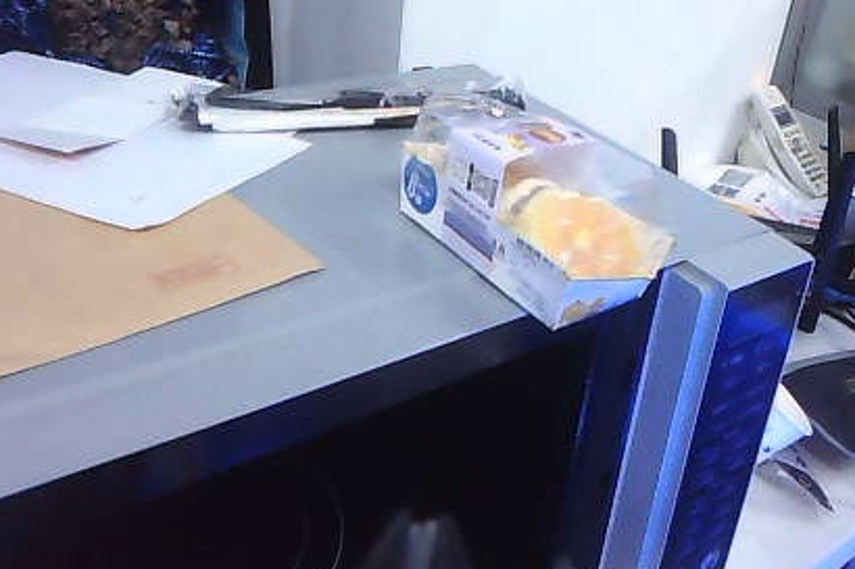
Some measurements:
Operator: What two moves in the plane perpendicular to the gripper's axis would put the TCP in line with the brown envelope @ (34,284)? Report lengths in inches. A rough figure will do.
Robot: Left by 7 in, down by 6 in
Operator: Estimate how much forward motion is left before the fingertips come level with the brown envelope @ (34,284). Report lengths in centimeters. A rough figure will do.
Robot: 25 cm
